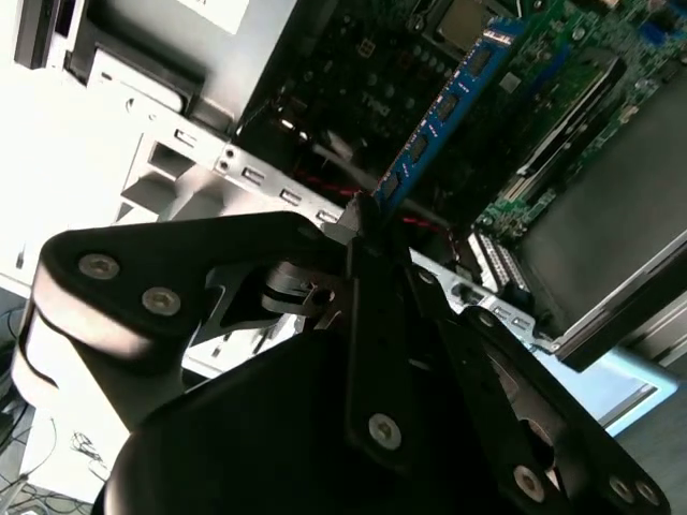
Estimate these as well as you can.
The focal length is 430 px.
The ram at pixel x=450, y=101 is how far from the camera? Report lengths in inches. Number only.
5.8
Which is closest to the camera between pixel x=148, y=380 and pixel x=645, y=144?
pixel x=148, y=380
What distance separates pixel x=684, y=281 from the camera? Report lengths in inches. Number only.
9.3
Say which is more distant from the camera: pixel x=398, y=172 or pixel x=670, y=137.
pixel x=670, y=137
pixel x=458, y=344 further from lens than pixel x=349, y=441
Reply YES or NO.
YES.
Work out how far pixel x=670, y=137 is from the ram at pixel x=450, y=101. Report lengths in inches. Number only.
9.8
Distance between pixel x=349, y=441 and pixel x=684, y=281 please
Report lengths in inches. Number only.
10.1
